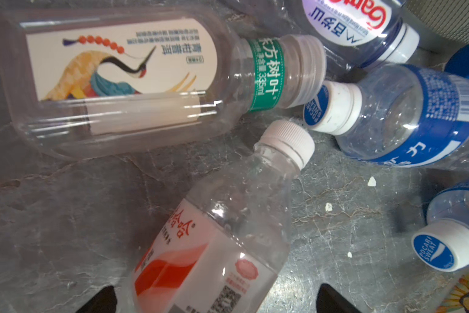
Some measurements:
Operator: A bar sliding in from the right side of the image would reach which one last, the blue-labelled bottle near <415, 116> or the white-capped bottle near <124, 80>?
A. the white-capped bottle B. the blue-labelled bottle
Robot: A
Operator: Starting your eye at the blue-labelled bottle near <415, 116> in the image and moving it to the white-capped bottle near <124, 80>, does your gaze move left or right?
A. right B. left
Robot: B
